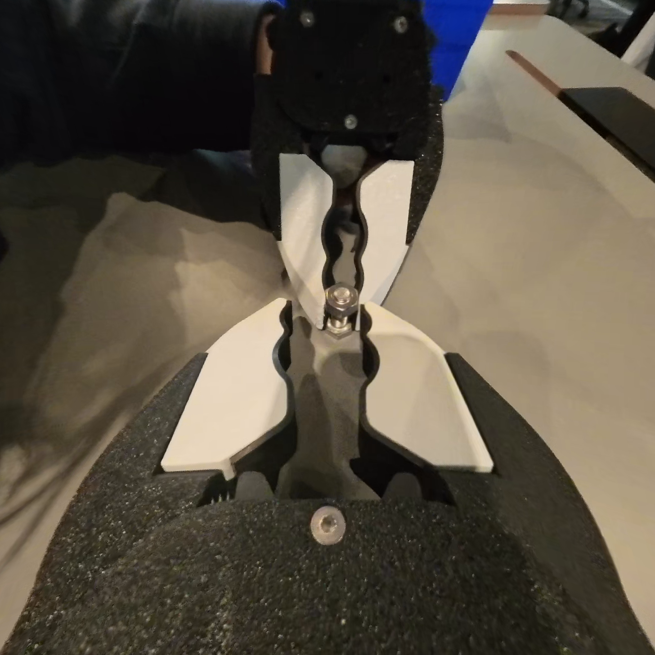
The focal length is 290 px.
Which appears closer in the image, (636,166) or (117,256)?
(117,256)

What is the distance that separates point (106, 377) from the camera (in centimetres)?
15.7

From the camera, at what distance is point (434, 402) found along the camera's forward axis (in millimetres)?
76

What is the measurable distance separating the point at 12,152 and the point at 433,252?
12.69 inches

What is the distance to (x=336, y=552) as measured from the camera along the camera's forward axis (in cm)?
4.5

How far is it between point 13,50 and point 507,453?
0.33 m

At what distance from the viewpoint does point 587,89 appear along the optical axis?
1.218 ft

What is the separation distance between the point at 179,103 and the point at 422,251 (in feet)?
0.67

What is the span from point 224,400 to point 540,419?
6.68 inches

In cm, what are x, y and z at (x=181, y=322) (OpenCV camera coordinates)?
(-8.9, -0.3, 17.7)

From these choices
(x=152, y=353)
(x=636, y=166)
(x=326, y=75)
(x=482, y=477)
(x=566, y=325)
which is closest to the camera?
(x=482, y=477)

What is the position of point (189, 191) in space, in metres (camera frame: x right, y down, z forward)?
(-0.112, -0.111, 0.235)

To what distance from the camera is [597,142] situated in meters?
0.31

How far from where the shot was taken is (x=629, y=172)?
11.19 inches

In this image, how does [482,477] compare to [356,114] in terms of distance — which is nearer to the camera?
[482,477]

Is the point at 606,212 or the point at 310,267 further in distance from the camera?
the point at 606,212

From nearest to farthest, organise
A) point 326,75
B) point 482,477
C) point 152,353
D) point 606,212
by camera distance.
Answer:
point 482,477, point 326,75, point 152,353, point 606,212

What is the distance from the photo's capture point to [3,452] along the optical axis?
0.14 meters

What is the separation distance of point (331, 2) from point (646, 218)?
1.008 ft

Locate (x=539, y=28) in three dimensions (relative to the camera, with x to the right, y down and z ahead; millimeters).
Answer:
(356, -502, 484)

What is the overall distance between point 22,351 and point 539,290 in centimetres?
32.5

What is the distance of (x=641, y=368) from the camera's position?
0.18 metres

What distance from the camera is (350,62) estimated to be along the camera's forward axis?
0.13 m
